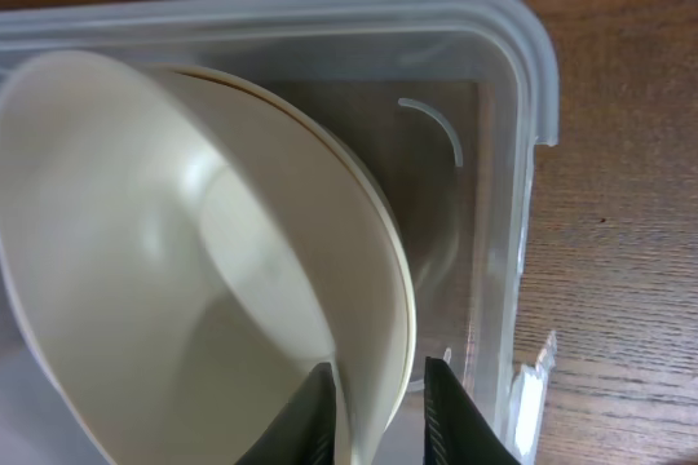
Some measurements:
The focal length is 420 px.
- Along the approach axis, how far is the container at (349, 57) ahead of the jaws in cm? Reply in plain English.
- 12.4 cm along the approach axis.
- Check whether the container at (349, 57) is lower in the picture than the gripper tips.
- No.
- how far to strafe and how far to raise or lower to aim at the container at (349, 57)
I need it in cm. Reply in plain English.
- That's 0.8 cm left and 6.4 cm up.
